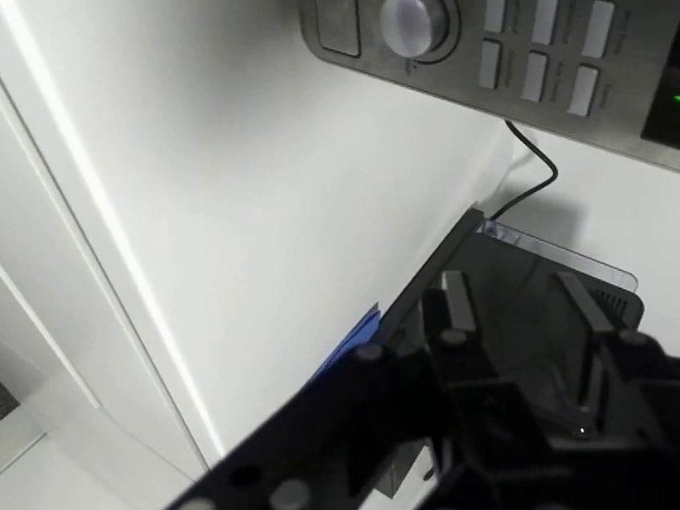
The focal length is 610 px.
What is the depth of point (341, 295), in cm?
48.5
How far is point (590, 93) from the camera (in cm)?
24.6
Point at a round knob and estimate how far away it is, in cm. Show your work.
Location: (412, 8)
Edge pixels: (383, 37), (441, 2)
Apparent span = √((441 - 383)² + (37 - 2)²) = 68 px
True span ≈ 3.1 cm
Distance from the camera = focal length × true span / apparent span = 610 × 3.1 / 68 = 27.8 cm
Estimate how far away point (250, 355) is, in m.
0.401
